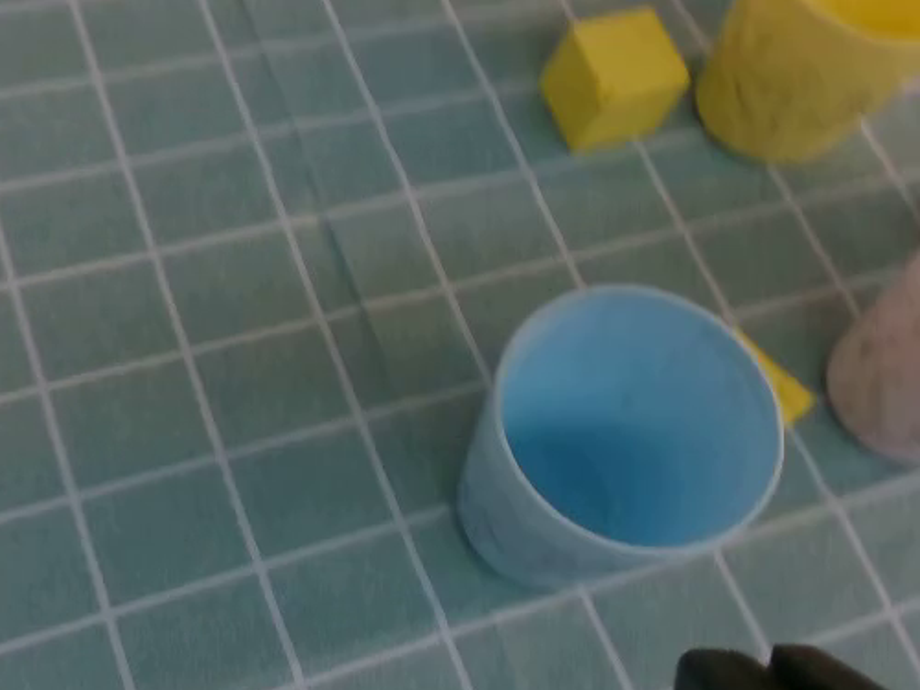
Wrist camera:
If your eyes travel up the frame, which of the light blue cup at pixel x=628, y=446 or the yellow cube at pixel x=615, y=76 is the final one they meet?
the yellow cube

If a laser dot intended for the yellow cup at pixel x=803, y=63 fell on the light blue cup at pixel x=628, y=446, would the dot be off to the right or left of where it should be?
left

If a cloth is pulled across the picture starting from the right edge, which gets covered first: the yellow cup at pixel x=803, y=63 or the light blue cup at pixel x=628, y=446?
the yellow cup

